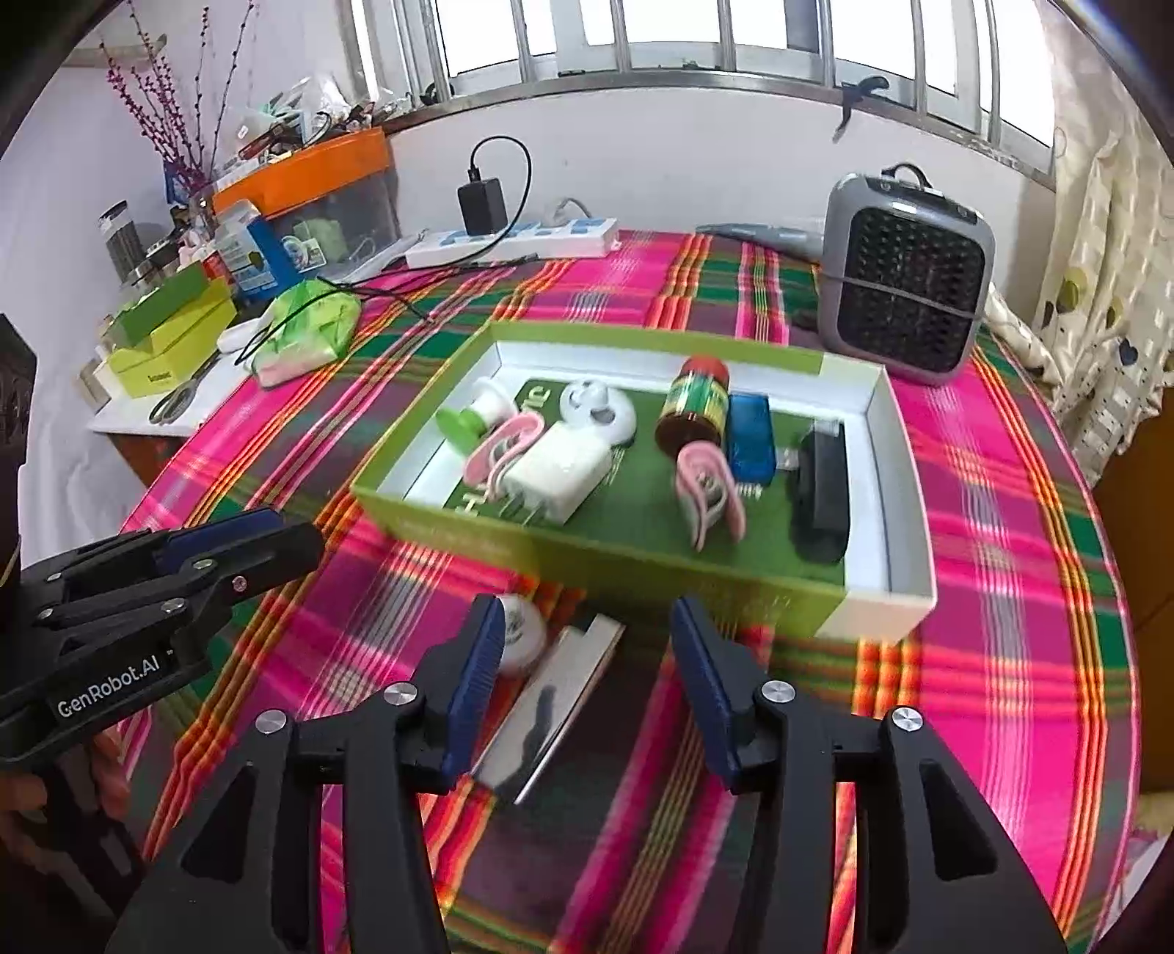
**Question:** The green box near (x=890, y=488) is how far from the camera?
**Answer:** 6.9 inches

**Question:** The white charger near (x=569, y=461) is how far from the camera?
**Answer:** 7.7 inches

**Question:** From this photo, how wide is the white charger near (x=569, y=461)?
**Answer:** 1.8 inches

